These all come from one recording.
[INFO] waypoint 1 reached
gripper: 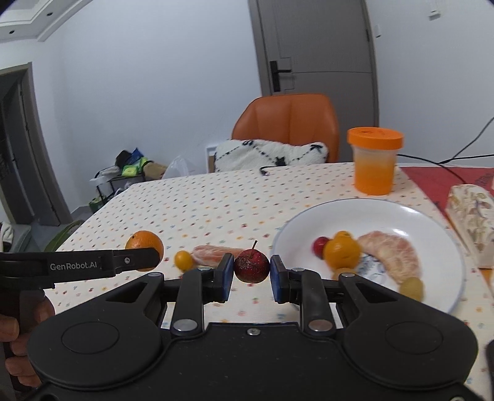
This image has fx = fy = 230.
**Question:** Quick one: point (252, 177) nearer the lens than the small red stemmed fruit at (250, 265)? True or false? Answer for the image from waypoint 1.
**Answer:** false

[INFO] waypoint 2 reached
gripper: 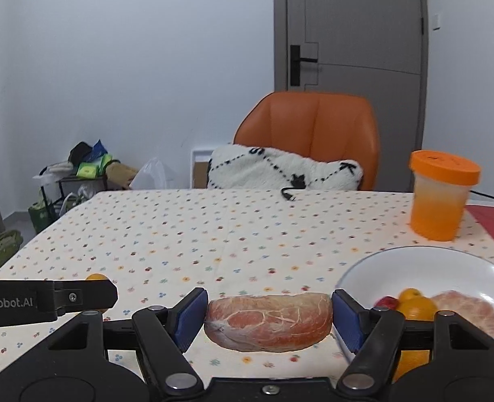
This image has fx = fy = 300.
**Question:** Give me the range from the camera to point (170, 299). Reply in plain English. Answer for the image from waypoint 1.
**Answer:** The camera's distance to point (170, 299) comes out to 8.6 cm.

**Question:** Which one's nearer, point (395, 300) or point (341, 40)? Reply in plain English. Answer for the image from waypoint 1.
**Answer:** Of point (395, 300) and point (341, 40), the camera is closer to point (395, 300).

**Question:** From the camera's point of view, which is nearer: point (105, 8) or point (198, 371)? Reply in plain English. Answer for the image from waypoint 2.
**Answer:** Of point (105, 8) and point (198, 371), nearest the camera position is point (198, 371).

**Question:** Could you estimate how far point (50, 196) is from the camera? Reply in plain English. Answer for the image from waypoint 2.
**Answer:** Relative to the camera, point (50, 196) sits at a depth of 193.3 cm.

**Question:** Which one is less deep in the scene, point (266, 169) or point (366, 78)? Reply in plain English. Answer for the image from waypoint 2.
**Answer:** Weighing point (266, 169) against point (366, 78) for camera distance, the nearer is point (266, 169).

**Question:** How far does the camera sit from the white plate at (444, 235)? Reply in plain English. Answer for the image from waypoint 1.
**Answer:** Looking through the camera, the white plate at (444, 235) is about 19.3 cm away.

